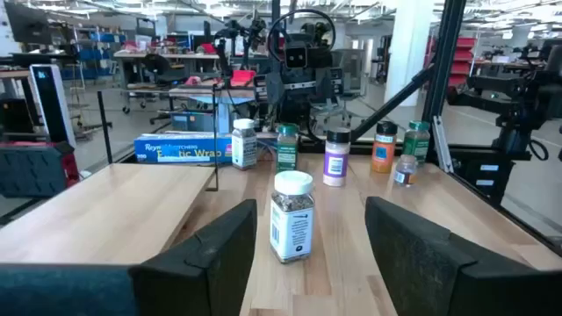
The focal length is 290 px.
Q: what correction lines the end effector up with the spice jar seen at (291,216)? horizontal and vertical
No need to be exact.
A: left 1 mm and down 116 mm
Q: How far ahead of the fingertips, in the direction they point, is the spice jar seen at (291,216)? No need to be exact.
A: 187 mm
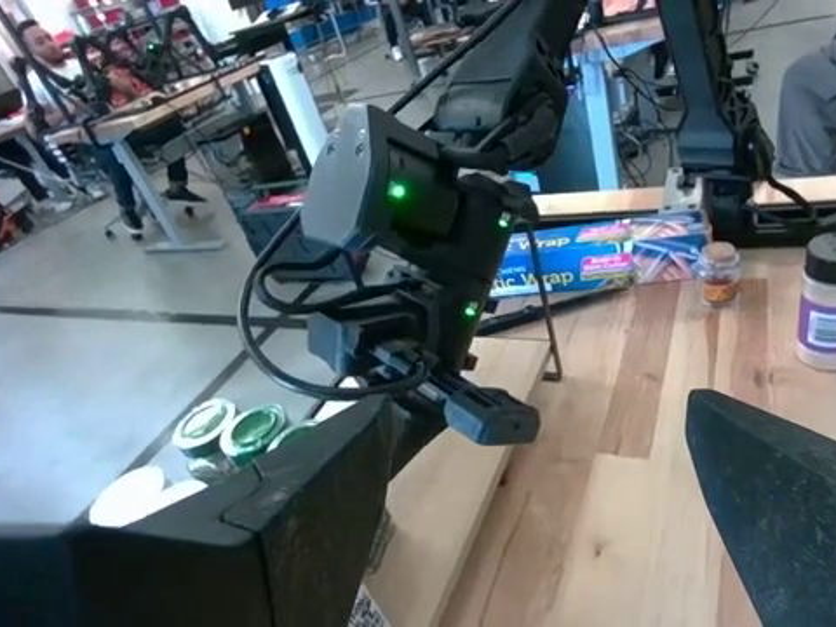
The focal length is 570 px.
Q: what correction lines the end effector up with the green-lidded jar seen at (258,425)? horizontal and vertical
No need to be exact.
A: left 157 mm and down 135 mm
Q: How far ahead of the fingertips, in the direction they point, is the green-lidded jar seen at (258,425)? No need to be exact.
A: 221 mm
